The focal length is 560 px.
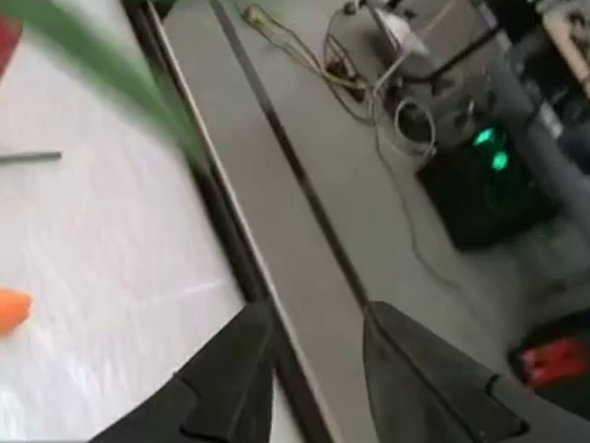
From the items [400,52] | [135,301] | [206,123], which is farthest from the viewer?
[400,52]

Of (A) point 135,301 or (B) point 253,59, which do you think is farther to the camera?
(B) point 253,59

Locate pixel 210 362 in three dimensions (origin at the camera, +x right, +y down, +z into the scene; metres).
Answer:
(-0.012, 0.019, 0.076)

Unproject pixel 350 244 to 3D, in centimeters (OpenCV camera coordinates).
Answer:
(20.9, 9.2, 216.5)

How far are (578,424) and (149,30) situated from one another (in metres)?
0.621

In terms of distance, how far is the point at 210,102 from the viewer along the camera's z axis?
201.4cm

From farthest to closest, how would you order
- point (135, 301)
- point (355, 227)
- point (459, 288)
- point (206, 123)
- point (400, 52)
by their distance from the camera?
point (400, 52) → point (459, 288) → point (355, 227) → point (206, 123) → point (135, 301)

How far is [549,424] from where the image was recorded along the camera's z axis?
0.062 m

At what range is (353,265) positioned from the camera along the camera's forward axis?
2.114 metres

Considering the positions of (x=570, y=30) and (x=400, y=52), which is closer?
(x=570, y=30)

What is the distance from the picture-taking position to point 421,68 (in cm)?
311.6

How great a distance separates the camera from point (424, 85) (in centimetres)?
312.3

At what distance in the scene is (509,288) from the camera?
9.412 feet

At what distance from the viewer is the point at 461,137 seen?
9.422 ft

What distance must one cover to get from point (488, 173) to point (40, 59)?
2384mm

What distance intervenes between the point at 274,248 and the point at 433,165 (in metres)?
1.213

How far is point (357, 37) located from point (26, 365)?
2912 mm

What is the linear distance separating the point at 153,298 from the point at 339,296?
5.053ft

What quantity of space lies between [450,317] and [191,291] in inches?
80.72

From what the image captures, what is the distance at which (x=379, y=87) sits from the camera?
285.7 cm

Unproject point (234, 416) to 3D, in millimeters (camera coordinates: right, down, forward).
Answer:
(-7, 22, 62)

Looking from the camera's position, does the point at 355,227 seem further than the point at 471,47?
No

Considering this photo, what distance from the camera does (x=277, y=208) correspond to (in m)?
1.980
